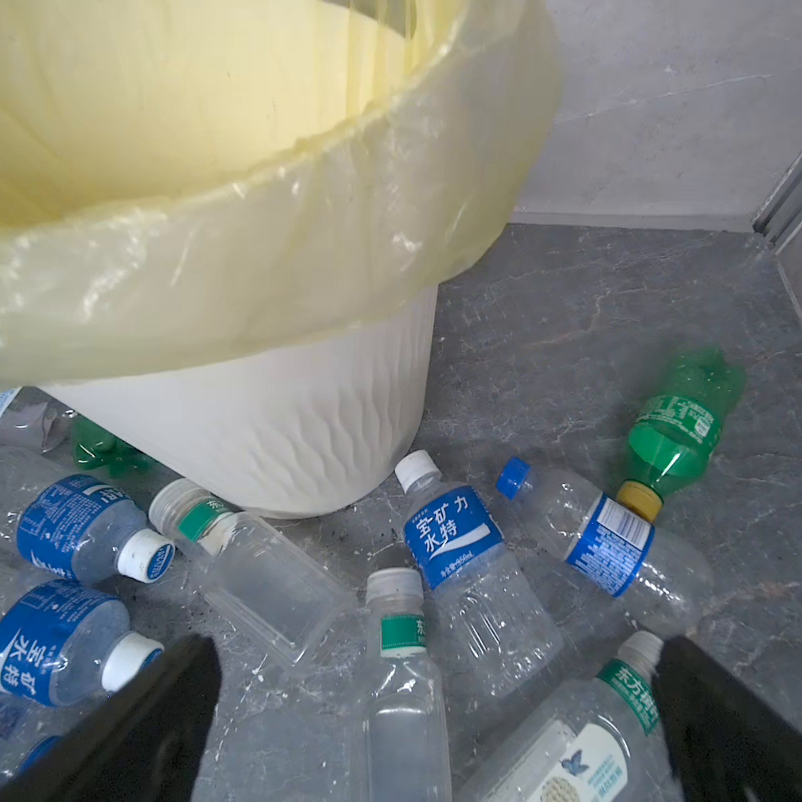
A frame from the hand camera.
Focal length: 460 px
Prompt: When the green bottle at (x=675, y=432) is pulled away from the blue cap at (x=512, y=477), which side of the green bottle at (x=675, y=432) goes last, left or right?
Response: left

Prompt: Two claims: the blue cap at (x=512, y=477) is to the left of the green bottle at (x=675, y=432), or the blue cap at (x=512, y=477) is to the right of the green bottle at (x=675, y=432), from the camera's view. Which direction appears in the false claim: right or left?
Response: right

